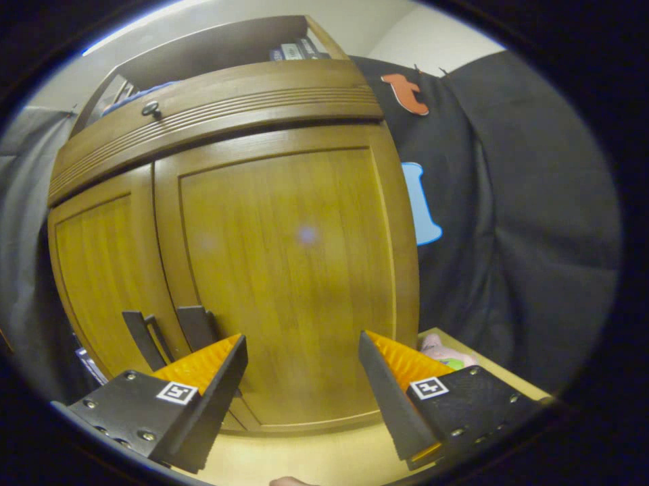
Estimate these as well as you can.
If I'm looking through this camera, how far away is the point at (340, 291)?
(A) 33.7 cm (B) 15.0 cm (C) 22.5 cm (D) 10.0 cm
(C)
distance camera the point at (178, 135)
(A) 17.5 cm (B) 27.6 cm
(A)
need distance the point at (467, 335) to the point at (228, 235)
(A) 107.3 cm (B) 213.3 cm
(A)
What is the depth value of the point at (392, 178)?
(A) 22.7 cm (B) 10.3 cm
(A)
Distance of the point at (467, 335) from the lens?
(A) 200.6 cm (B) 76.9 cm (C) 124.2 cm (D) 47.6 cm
(B)
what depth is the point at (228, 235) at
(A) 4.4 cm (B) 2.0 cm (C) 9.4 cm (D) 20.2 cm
(D)
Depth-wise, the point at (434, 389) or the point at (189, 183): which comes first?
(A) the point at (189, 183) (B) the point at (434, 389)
(B)
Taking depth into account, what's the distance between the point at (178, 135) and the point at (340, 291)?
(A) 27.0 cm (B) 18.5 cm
(A)
